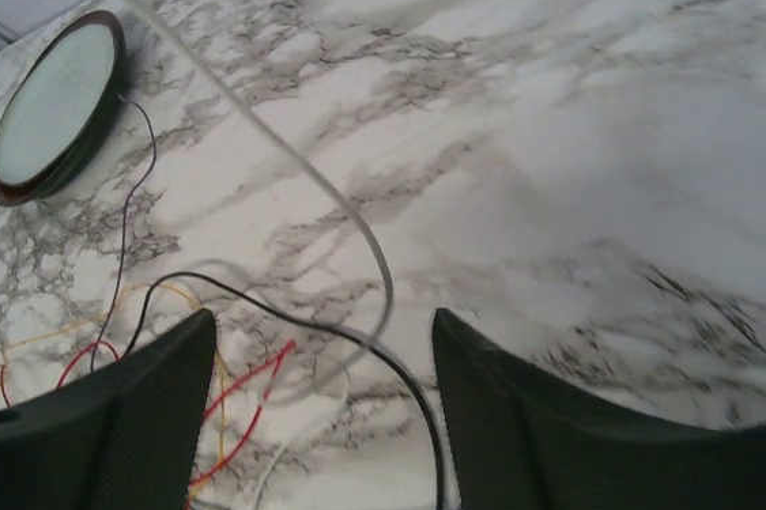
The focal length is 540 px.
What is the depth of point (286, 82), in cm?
33.7
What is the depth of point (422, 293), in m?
0.23
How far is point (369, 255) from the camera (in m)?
0.25
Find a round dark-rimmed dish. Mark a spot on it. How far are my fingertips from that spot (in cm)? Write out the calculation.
Where the fingertips would meet: at (312, 323), depth ≈ 14.9 cm
Round dark-rimmed dish: at (48, 180), depth ≈ 43.3 cm
Forward = object depth − fingertip depth = 43.3 − 14.9 = 28.4 cm
Right of the fingertips ≈ -22.7 cm
Down from the fingertips ≈ -8.2 cm
Distance = √(forward² + right² + down²) = √(28.4² + (-22.7)² + (-8.2)²) = 37.3 cm
